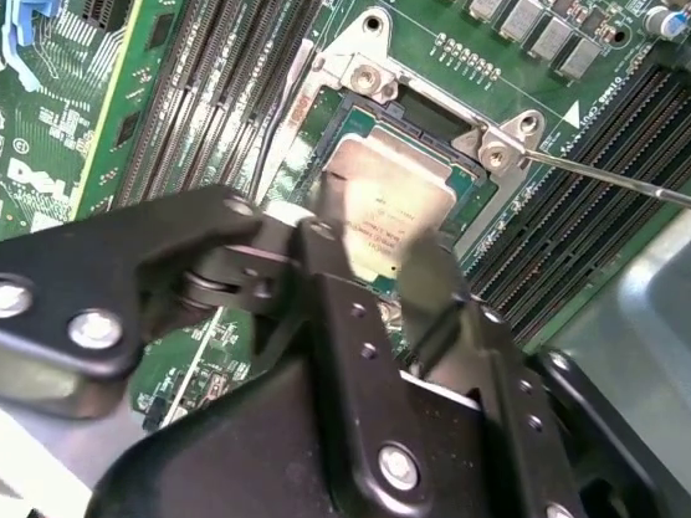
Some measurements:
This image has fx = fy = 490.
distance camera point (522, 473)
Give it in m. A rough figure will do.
0.07 m
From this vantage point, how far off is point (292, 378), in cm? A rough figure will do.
8 cm
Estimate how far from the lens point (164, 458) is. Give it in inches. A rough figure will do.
2 in
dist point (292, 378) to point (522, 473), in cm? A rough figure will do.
4 cm
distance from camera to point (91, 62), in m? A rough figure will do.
0.15 m
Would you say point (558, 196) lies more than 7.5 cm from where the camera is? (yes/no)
yes
